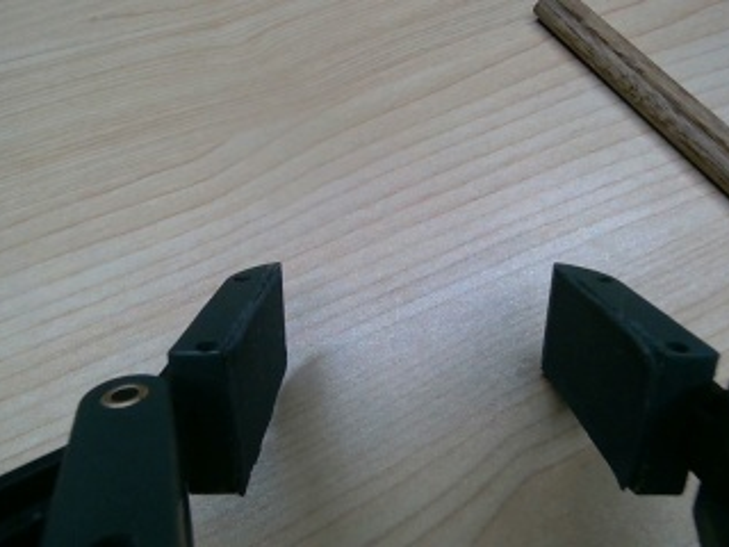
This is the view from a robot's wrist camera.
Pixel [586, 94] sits 5.9 inches from the camera.
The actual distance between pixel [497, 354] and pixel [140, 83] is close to 6.0 inches.
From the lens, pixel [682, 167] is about 5.2 inches away.
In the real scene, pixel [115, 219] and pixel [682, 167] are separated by 6.2 inches, point to point.
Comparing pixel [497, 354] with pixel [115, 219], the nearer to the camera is pixel [497, 354].
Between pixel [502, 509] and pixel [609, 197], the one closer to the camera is pixel [502, 509].
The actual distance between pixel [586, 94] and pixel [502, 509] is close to 4.8 inches.
